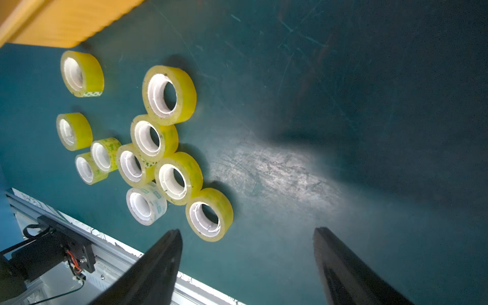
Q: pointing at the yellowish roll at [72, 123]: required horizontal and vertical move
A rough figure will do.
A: 23 cm left, 1 cm up
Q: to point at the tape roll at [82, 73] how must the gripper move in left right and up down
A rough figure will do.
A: 18 cm left, 7 cm up
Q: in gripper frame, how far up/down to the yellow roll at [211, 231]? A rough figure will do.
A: 6 cm down
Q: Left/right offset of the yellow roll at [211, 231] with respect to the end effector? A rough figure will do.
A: 3 cm left
